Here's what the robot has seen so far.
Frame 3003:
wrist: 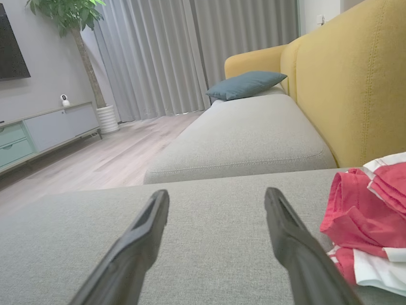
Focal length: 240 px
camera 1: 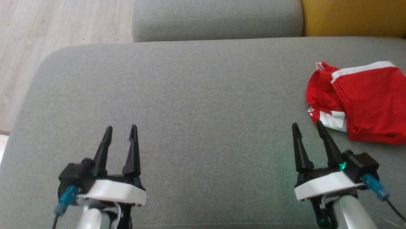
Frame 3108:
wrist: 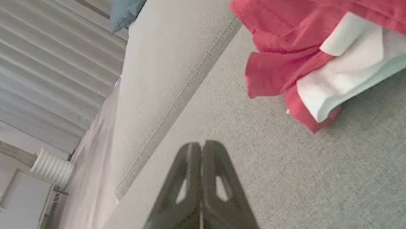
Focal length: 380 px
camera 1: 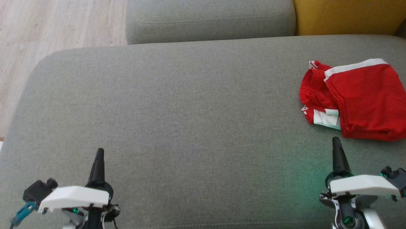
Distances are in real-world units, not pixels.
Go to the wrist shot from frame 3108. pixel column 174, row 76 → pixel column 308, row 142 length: 0.49 metres.
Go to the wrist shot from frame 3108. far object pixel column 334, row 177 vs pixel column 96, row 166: Pixel column 96, row 166.
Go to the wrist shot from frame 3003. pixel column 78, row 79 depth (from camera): 3.45 metres.
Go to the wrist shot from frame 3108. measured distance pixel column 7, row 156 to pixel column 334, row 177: 4.01 metres.
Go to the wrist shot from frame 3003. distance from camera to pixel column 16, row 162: 2.14 metres.
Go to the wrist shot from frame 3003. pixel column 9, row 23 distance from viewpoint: 2.52 metres.
